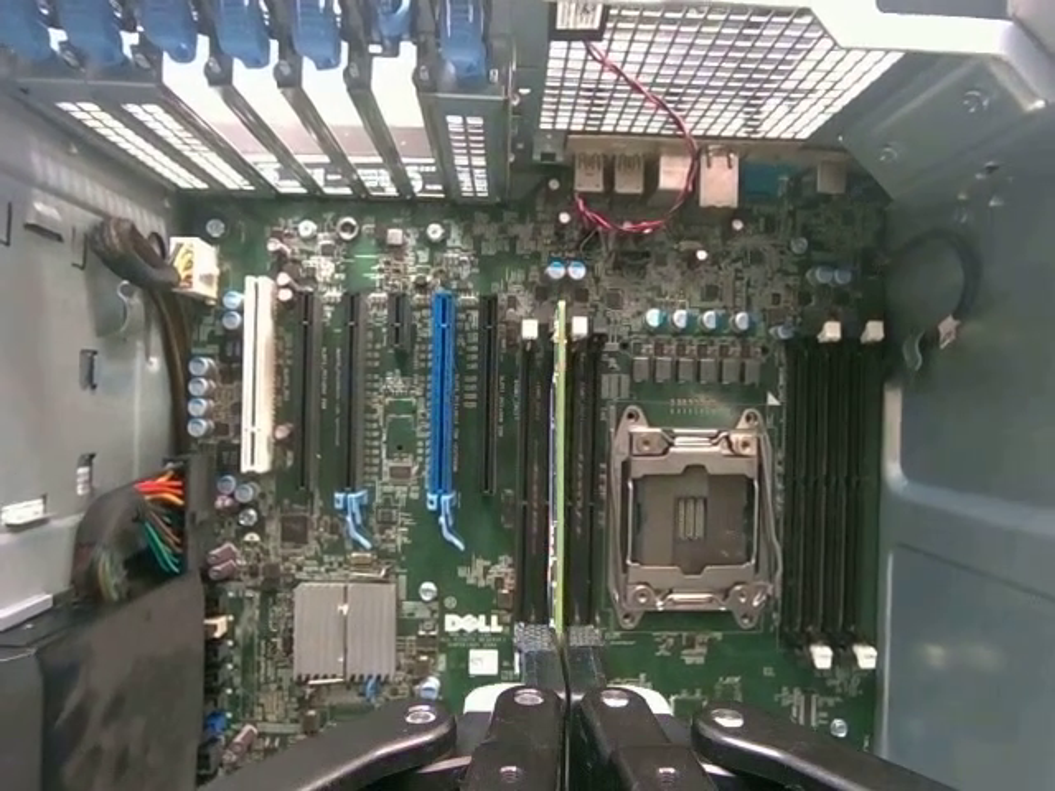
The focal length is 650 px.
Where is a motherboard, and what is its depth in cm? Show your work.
Pixel: (482, 421)
Edges: (219, 468), (876, 458)
Apparent span = √((876 − 219)² + (468 − 458)²) = 657 px
Real span ≈ 30.6 cm
Depth = focal length × real span ÷ apparent span = 650 × 30.6 ÷ 657 = 30.3 cm
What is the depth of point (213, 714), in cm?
29.1
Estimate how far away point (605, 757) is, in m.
0.08
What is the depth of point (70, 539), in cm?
22.6
